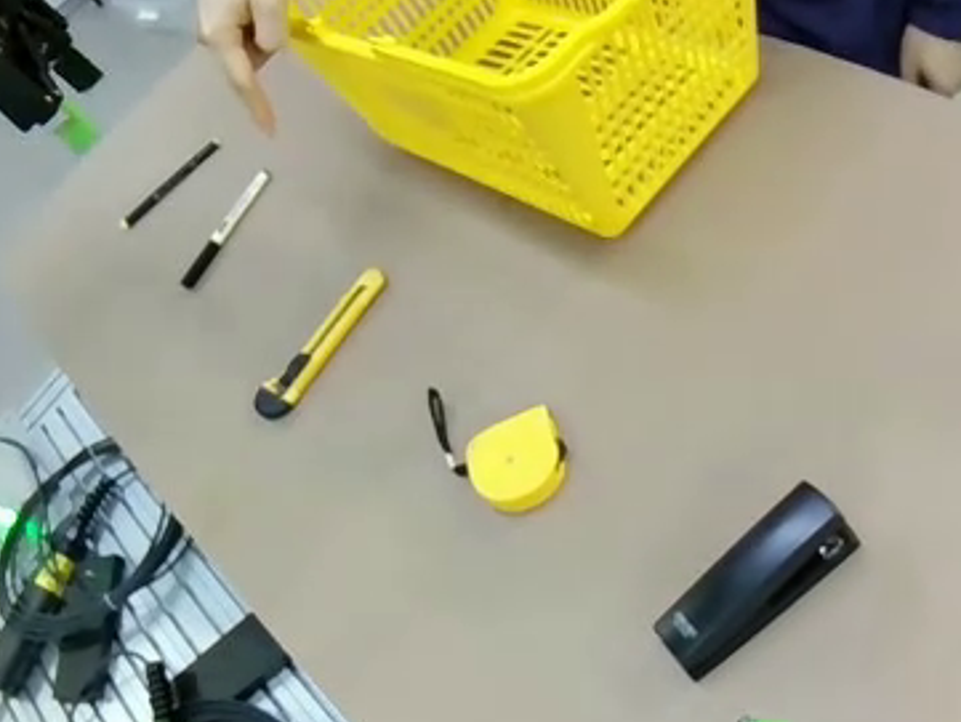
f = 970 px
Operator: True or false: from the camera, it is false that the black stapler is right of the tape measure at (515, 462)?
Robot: False
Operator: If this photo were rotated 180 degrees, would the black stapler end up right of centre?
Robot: No
